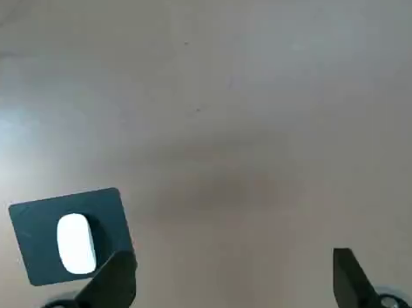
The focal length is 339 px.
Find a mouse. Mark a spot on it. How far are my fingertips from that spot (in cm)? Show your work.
Where the fingertips would meet: pixel (236, 251), depth ≈ 15.6 cm
Mouse: pixel (74, 243), depth ≈ 58.8 cm
Ahead = object depth − fingertip depth = 58.8 − 15.6 = 43.2 cm
Right of the fingertips ≈ -30.9 cm
Down from the fingertips ≈ 13.9 cm
Total distance = √(ahead² + right² + down²) = √(43.2² + (-30.9)² + 13.9²) = 54.9 cm
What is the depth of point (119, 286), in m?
0.12
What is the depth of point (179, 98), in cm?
57.6
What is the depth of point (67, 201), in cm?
60.3
